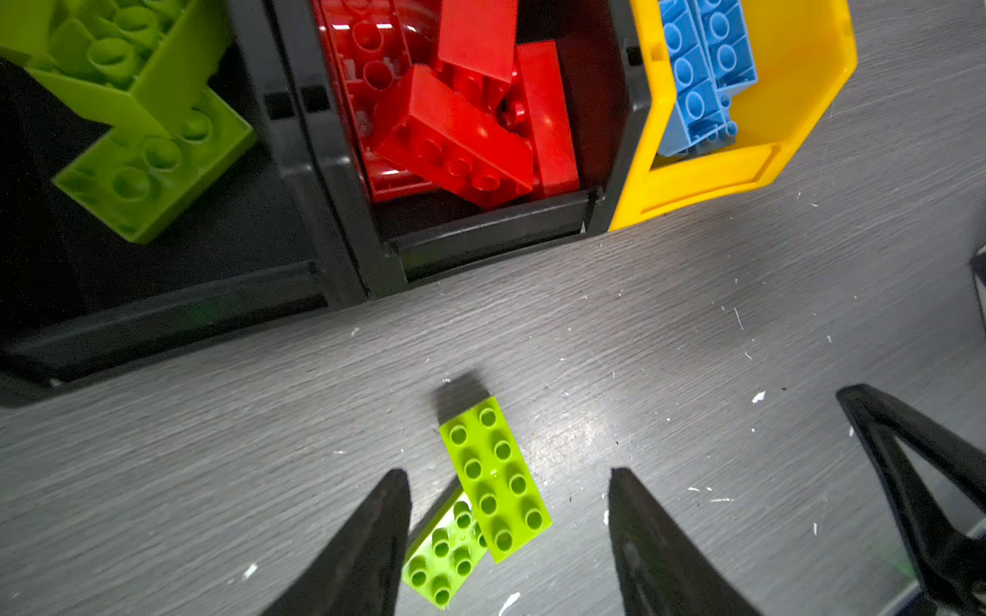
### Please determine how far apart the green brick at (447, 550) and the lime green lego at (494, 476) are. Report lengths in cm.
4.9 cm

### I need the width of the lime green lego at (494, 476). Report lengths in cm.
3.2 cm

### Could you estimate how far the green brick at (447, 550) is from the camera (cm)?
17.6 cm

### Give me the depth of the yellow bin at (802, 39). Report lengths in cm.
17.4 cm

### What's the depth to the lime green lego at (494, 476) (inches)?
6.5 in

